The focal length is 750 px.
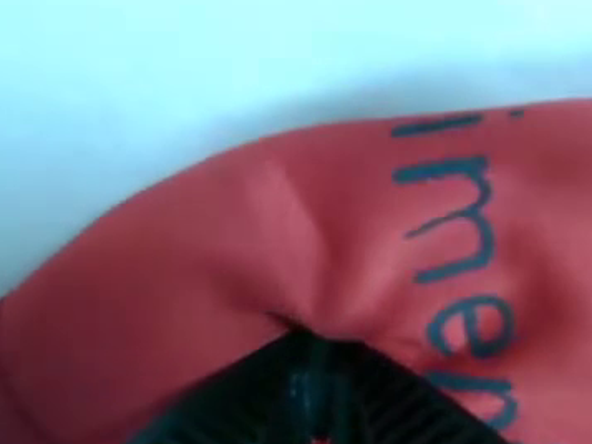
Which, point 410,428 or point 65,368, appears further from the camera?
point 65,368

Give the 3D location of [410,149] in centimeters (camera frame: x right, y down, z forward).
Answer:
(1.7, -1.1, 11.0)

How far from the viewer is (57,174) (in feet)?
0.376

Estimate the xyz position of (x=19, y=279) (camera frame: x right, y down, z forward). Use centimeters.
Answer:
(-4.3, 0.9, 12.1)

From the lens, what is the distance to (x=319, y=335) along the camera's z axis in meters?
0.120

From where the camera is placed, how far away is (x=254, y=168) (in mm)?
111

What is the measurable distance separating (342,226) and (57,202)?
0.141 ft

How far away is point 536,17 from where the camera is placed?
0.100m

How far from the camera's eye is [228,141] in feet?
0.365

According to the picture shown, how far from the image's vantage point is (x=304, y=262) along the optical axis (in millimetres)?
115

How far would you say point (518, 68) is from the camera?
10.4cm

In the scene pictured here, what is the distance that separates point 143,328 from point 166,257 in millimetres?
13

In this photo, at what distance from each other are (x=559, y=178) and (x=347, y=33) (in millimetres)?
38

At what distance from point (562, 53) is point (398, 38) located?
2.3cm

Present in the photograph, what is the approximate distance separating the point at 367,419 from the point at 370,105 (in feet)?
0.147

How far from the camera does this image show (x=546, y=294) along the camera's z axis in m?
0.114

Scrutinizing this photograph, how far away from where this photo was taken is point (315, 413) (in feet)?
0.392

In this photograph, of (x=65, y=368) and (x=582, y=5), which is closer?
(x=582, y=5)

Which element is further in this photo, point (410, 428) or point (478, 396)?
point (478, 396)

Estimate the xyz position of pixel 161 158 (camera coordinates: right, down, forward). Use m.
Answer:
(-0.020, -0.009, 0.113)
